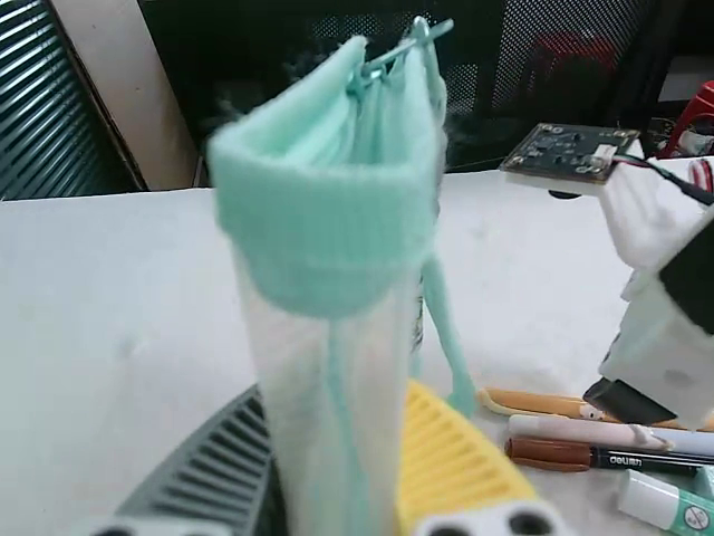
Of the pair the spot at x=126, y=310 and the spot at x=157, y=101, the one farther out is the spot at x=157, y=101.
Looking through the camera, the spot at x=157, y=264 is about 398 millimeters away.
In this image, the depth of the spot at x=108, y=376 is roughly 313 millimeters.
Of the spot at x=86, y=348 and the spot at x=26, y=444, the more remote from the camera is the spot at x=86, y=348.
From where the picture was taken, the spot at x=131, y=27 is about 1008 millimeters away.
